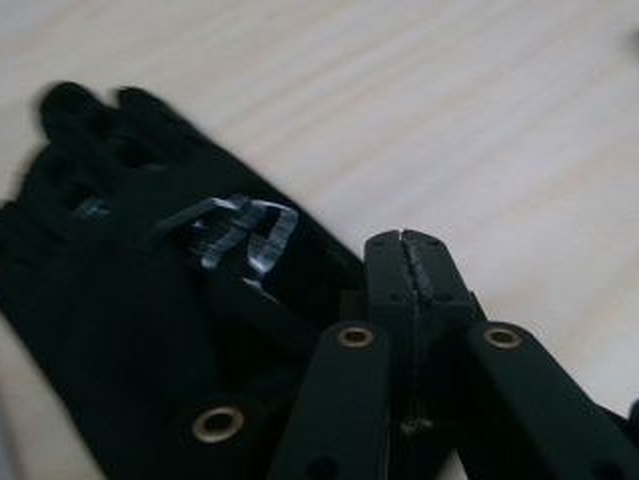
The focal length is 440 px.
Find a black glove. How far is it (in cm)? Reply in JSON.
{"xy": [162, 275], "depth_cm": 14.4}
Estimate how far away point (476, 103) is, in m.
0.187
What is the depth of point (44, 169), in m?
0.165
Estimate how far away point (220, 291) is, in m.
0.145
